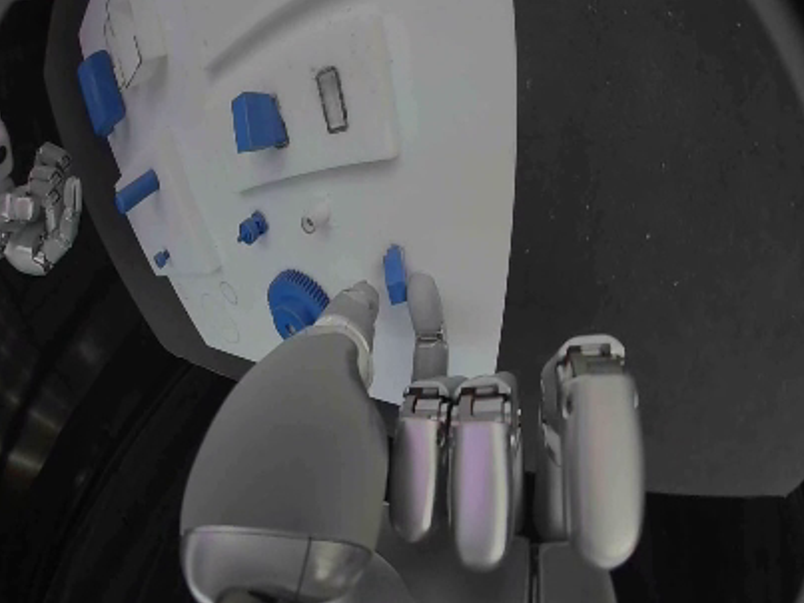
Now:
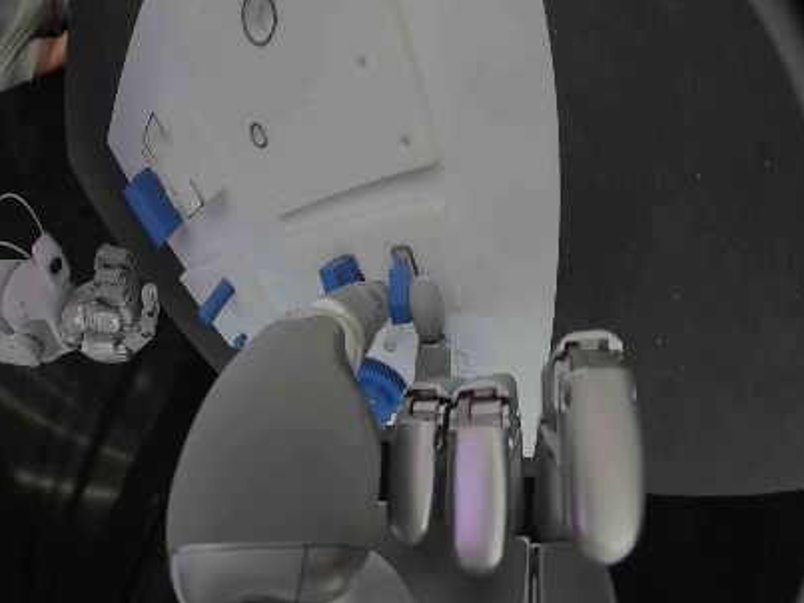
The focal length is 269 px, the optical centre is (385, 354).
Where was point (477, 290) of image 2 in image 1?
[417, 132]
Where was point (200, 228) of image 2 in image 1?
[140, 116]
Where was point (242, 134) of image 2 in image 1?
out of view
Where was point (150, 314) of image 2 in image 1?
[71, 215]
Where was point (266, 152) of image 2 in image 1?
out of view
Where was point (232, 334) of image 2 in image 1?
[156, 253]
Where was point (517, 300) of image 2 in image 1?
[468, 146]
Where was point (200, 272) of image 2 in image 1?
[132, 170]
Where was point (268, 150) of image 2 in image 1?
out of view
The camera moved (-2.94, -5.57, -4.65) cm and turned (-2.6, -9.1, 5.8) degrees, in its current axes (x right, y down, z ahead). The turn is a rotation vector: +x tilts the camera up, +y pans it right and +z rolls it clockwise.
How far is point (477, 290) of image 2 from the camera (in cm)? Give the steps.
In image 1: (417, 132)
Lens distortion: too large to triangulate
Depth ≈ 14.2 cm
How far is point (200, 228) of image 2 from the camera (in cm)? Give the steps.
In image 1: (140, 116)
Lens distortion: too large to triangulate
Depth ≈ 21.0 cm
